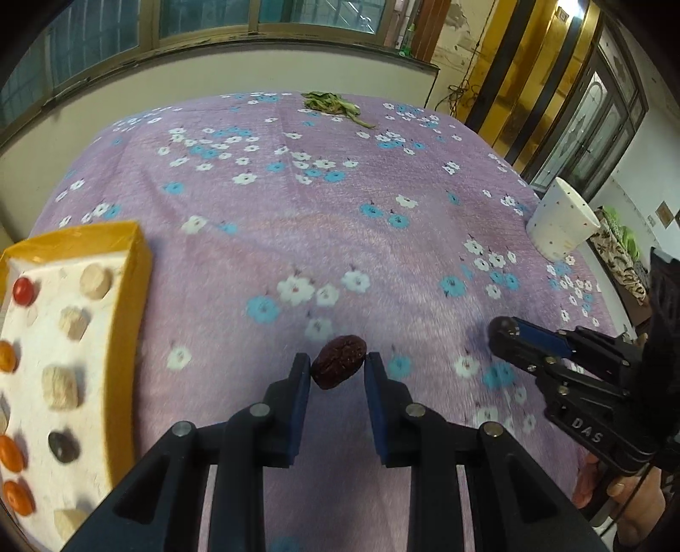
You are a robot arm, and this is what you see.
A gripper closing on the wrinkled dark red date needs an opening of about 1.9 centimetres.
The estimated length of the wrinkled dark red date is 2.9 centimetres.
